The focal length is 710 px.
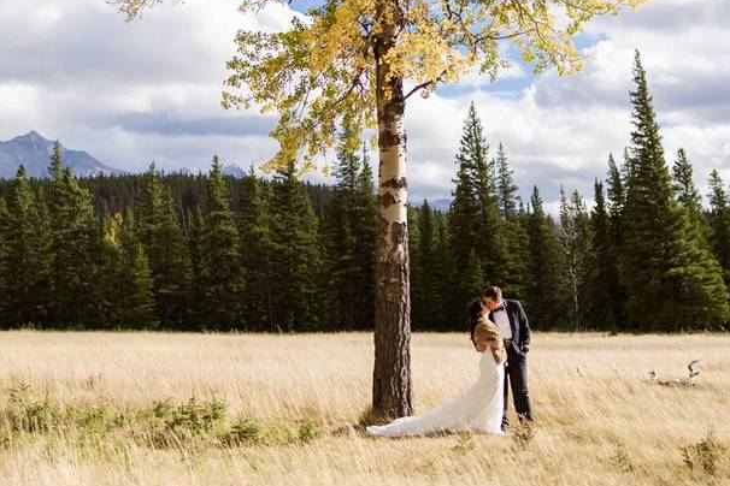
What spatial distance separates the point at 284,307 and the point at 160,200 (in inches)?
615

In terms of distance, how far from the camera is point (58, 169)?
58384 mm

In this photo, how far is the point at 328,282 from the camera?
2164 inches

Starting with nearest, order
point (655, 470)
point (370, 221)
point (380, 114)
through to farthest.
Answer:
point (655, 470) → point (380, 114) → point (370, 221)

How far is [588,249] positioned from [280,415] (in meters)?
52.5

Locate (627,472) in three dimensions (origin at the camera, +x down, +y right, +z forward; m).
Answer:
(2.42, 2.77, 7.68)

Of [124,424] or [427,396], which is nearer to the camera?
[124,424]

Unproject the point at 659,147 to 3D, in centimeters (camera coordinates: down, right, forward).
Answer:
(-556, 1704, 4098)

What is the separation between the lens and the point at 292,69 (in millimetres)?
10217

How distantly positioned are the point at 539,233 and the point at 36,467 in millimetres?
55177

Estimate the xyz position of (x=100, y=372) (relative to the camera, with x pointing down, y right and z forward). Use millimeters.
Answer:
(2626, -5386, 14675)

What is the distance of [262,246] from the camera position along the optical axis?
52.7 metres

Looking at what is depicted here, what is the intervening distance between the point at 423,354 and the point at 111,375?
9777mm

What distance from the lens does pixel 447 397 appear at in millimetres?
11949

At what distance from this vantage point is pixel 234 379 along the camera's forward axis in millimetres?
13656

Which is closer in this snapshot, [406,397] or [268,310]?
[406,397]

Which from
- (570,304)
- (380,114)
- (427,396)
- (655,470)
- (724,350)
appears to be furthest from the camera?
(570,304)

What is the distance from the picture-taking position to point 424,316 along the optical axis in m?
55.4

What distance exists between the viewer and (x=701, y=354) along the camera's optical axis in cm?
2101

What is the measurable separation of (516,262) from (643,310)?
36.8 ft

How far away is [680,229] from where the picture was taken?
40919 millimetres

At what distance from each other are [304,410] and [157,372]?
16.3 ft

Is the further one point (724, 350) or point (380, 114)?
point (724, 350)
